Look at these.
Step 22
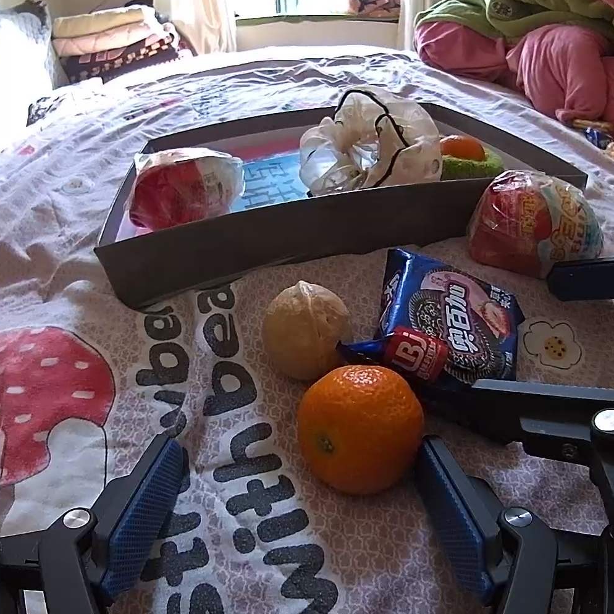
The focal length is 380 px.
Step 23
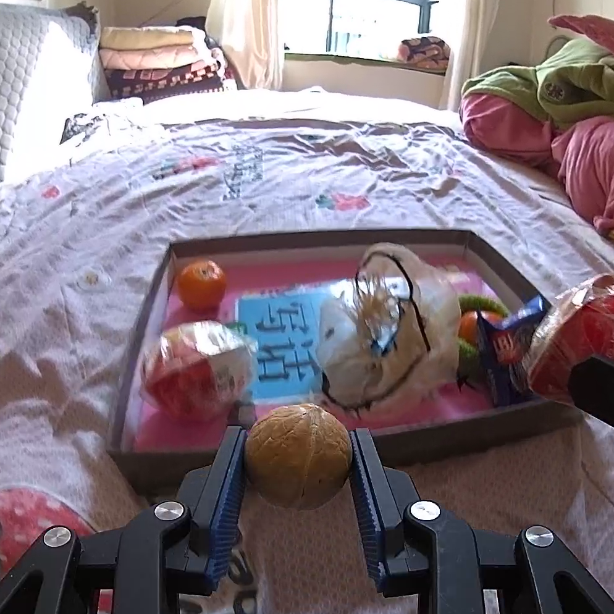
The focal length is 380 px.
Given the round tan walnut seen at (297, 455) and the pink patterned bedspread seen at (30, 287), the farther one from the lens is the pink patterned bedspread.
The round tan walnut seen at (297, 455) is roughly 31 millimeters across.
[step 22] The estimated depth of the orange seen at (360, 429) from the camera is 102 millimeters.
